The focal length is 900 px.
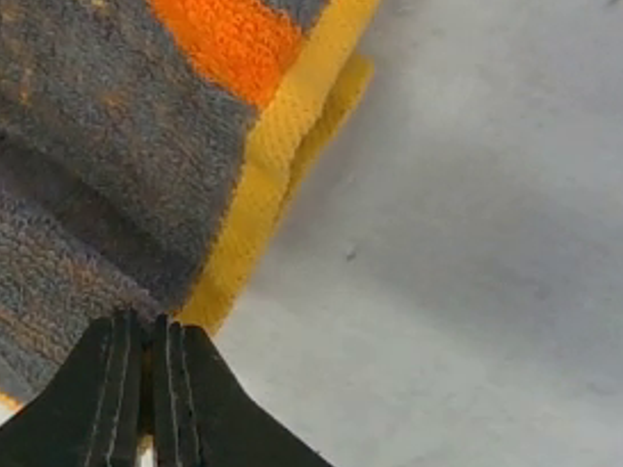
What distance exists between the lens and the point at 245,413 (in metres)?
0.10

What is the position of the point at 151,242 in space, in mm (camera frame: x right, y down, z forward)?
(-30, 2, 166)

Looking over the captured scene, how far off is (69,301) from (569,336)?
10.3 cm

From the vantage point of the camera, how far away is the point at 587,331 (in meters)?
0.20

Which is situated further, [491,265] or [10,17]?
[491,265]

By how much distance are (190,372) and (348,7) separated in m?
0.07

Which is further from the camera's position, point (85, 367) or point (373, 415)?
point (373, 415)

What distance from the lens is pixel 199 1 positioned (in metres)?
0.15

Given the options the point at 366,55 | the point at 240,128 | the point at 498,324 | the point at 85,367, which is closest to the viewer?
the point at 85,367

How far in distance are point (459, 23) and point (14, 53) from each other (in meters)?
0.08

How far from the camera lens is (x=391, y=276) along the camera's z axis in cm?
19.5

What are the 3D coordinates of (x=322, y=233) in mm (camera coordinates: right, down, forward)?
(2, 0, 192)

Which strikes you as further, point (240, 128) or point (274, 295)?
point (274, 295)

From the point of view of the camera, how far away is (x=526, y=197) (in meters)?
0.18

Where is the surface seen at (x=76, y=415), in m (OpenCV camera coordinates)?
(-0.025, 0.020, 0.094)

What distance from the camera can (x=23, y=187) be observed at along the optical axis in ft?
0.54

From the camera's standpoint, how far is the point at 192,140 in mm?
156

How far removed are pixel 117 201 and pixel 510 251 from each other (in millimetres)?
79

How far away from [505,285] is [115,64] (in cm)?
9.1

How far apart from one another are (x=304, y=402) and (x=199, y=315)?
0.05 meters

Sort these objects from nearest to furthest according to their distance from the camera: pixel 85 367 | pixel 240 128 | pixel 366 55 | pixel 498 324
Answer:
pixel 85 367 → pixel 240 128 → pixel 366 55 → pixel 498 324

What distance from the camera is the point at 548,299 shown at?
0.632ft

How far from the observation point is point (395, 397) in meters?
0.21
